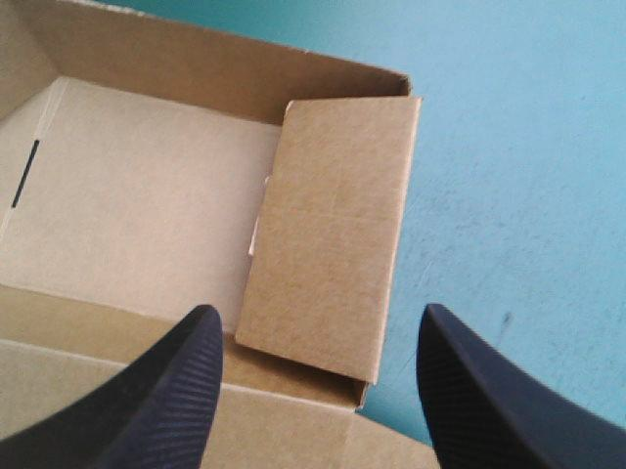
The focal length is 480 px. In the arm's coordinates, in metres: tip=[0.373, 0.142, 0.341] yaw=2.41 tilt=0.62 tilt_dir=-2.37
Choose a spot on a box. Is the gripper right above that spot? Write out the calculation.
Box: at (113, 158)
Spot straight below the gripper: (293, 339)
Offset right in the image ≈ -0.145 m
Offset up in the image ≈ 0.136 m
Image right, in the arm's axes = (cos(yaw), sin(yaw)) = (cos(2.41), sin(2.41)) = (-0.744, 0.668)
Image up, in the arm's axes = (-sin(yaw), cos(yaw)) = (-0.668, -0.744)
Move = offset right × image right + offset up × image up = -0.145 × (-0.744, 0.668) + 0.136 × (-0.668, -0.744) = (0.017, -0.198) m
Target = tip + move = (0.373, 0.142) + (0.017, -0.198) = (0.390, -0.056) m
Distance to move = √(0.017² + (-0.198)²) = 0.199 m
Lined up (within 0.02 m)? 0.199 ≥ 0.02, so no
